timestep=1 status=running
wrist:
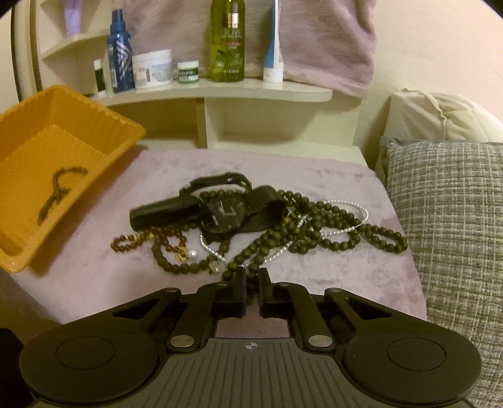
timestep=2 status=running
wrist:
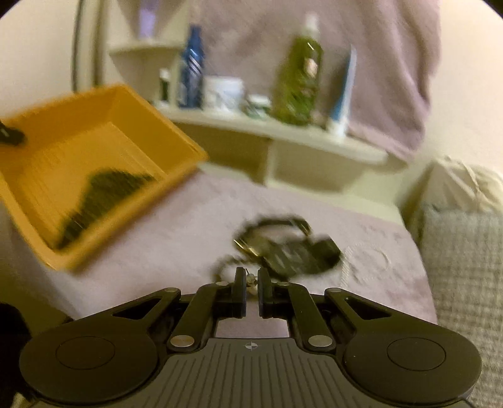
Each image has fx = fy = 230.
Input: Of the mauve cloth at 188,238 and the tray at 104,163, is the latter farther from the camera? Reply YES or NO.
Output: YES
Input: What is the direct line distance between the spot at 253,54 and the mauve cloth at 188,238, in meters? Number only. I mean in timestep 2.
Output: 0.302
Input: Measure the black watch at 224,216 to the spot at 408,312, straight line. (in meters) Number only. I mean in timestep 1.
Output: 0.174
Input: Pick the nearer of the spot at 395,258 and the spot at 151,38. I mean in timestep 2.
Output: spot at 395,258
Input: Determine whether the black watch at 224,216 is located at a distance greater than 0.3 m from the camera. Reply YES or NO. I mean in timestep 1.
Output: NO
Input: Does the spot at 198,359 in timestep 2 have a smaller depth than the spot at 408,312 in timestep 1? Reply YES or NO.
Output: YES
